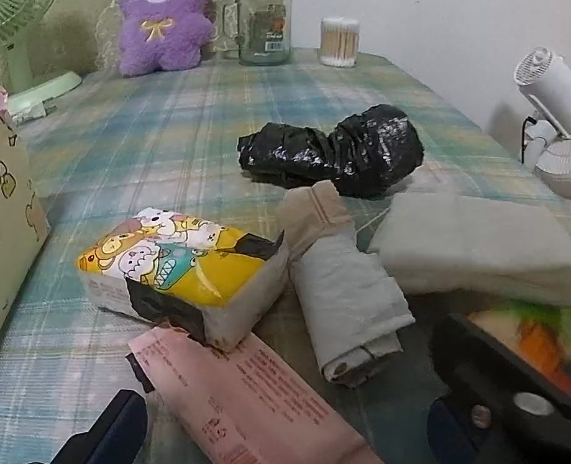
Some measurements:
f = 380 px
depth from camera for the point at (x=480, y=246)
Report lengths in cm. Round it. roughly 13 centimetres
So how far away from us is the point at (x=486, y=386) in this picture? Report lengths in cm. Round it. roughly 7 centimetres
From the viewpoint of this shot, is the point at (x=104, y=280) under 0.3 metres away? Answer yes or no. yes
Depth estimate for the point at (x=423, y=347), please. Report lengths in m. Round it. roughly 0.14 metres
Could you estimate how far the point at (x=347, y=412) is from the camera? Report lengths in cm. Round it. roughly 11 centimetres
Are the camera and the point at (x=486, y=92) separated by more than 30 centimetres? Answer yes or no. yes
